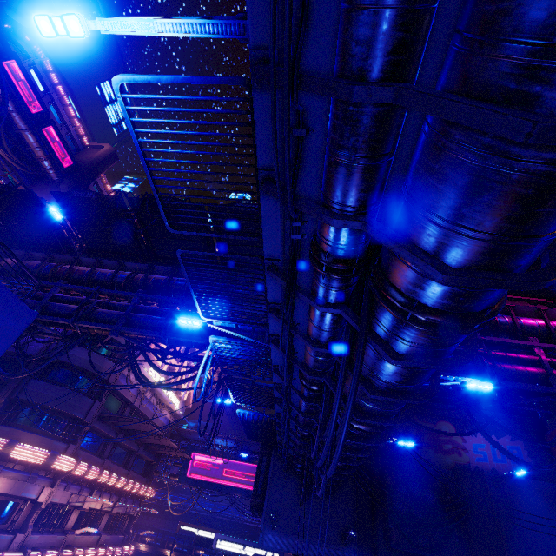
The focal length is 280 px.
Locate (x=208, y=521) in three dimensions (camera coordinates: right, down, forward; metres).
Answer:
(-12.62, 43.97, 50.16)

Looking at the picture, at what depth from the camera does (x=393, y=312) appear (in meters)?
4.09

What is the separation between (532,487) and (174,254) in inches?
1089

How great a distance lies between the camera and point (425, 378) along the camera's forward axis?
527cm

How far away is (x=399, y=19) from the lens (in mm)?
2385

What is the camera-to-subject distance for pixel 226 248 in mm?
15570

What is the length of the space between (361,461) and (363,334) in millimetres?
8230

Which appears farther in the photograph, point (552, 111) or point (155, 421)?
point (155, 421)

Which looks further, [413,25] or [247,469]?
[247,469]

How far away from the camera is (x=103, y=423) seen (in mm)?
22766

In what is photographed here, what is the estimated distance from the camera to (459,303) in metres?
3.50

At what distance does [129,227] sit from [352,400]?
49.9 ft

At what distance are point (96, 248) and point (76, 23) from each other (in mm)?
15919

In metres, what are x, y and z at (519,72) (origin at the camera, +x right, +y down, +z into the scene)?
(1.74, -1.48, 2.00)

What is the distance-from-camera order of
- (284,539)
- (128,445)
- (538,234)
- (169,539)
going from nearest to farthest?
(538,234)
(284,539)
(128,445)
(169,539)

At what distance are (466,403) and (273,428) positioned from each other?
10.2m

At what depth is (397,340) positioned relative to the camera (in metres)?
4.50

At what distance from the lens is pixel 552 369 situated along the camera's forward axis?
1207 centimetres

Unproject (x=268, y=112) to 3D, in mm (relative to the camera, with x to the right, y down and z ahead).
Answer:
(-128, -2316, 3891)

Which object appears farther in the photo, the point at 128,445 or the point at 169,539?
the point at 169,539

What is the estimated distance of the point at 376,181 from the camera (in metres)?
3.51

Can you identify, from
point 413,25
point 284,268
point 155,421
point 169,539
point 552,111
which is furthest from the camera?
point 169,539

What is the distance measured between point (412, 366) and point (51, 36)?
24.3 ft
